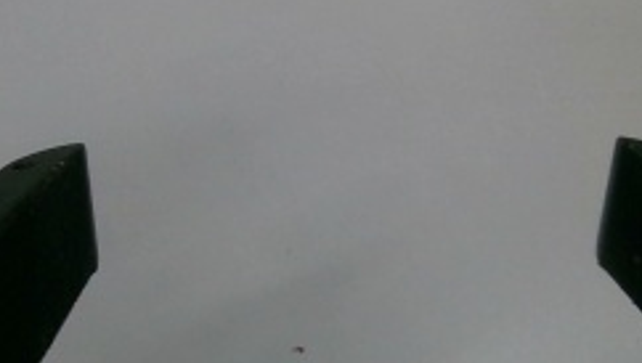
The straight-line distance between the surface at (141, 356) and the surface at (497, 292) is 4 inches.
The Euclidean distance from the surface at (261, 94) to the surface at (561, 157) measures 5 inches.
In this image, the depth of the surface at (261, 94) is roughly 9 inches.
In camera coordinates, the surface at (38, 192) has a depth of 3 inches.
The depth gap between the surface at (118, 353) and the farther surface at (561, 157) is 3 inches.
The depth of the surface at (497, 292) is 7 inches.
